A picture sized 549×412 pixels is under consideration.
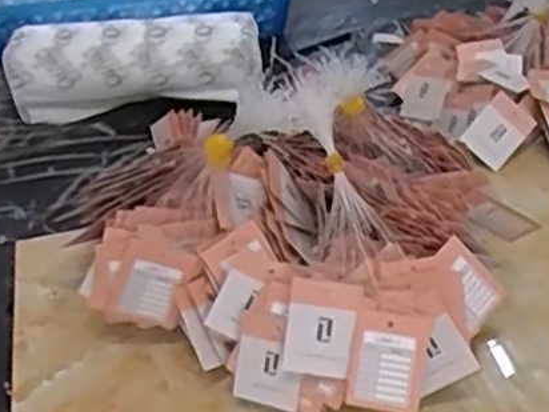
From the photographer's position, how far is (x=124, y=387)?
19.45 inches

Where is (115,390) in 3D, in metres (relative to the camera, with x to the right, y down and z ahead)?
(-0.091, 0.106, 0.493)

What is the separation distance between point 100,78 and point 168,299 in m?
0.270

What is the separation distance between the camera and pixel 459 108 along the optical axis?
66.5 centimetres

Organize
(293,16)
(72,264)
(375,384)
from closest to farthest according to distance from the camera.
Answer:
(375,384)
(72,264)
(293,16)

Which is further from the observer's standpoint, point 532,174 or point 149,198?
point 532,174

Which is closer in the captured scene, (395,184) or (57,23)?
(395,184)

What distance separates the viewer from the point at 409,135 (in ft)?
1.901

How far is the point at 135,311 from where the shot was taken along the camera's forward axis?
50.0 centimetres

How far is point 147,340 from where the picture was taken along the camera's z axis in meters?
0.522

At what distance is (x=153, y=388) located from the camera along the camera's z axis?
1.612 feet

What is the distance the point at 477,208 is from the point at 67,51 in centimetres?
36.9

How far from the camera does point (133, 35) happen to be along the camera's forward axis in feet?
2.289

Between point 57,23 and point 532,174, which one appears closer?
point 532,174

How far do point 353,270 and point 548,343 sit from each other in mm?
130

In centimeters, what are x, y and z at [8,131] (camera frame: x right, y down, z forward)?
(-22.6, -6.4, 72.4)

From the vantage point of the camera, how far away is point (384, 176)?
1.714 feet

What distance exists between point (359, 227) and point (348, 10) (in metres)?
0.454

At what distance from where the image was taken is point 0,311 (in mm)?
562

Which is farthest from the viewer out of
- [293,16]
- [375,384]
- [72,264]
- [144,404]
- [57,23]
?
[293,16]

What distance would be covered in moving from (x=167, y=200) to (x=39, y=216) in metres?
0.155

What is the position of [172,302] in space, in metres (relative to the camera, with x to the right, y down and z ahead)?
(-0.060, 0.056, 0.498)

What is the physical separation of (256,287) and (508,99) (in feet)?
0.889
